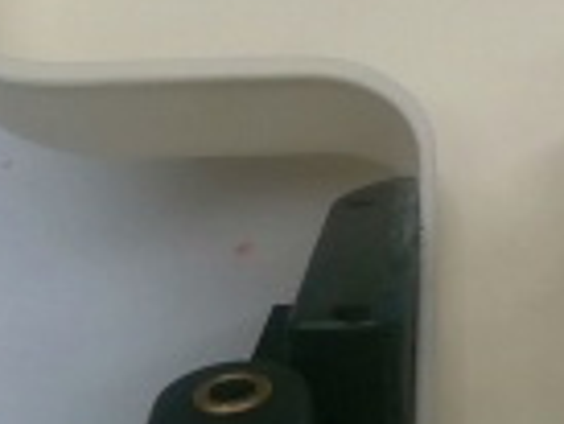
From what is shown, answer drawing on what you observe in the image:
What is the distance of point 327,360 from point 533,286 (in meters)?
0.04

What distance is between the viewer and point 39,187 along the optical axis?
0.18m

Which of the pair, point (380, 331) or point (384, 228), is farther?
point (384, 228)

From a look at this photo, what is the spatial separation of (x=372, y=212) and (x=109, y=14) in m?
0.06

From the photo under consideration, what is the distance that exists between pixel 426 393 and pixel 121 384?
0.08 meters

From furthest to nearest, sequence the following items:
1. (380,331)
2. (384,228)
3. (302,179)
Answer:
(302,179) > (384,228) > (380,331)

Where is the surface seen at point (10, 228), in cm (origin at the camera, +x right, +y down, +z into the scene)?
(-4.9, 0.4, 18.2)

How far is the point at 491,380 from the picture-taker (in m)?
0.10

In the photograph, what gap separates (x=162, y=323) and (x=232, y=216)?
0.077ft

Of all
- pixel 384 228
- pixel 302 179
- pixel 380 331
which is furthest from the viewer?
pixel 302 179

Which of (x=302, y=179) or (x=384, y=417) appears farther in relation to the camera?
(x=302, y=179)

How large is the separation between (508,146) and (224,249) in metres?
0.07

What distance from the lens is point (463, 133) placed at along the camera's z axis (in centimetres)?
11.8

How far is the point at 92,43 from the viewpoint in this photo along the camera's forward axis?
0.14 meters

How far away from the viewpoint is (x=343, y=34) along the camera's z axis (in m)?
0.13

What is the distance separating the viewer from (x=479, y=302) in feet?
0.34

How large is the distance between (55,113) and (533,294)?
0.06m

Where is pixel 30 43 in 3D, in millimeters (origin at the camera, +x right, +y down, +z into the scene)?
(-34, -23, 140)

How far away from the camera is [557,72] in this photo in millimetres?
122

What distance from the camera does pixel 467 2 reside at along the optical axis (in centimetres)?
13.1

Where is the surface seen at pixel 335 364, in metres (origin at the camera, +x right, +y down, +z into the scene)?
(0.004, 0.012, 0.072)

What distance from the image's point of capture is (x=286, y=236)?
16.6cm
